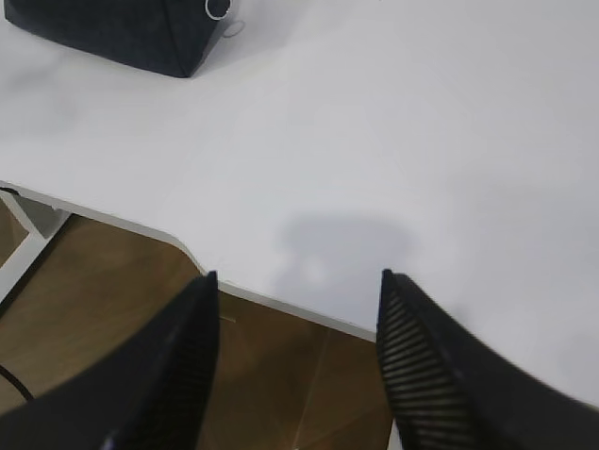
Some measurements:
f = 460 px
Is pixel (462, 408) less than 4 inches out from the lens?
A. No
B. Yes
B. Yes
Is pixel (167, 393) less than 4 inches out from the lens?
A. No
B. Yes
B. Yes
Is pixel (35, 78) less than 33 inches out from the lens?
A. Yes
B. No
A. Yes
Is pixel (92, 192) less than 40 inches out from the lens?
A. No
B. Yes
B. Yes
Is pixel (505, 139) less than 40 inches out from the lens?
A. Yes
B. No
A. Yes
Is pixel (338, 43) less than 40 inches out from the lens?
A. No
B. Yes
B. Yes
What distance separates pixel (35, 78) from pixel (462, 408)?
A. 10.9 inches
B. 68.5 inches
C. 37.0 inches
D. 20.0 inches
D. 20.0 inches
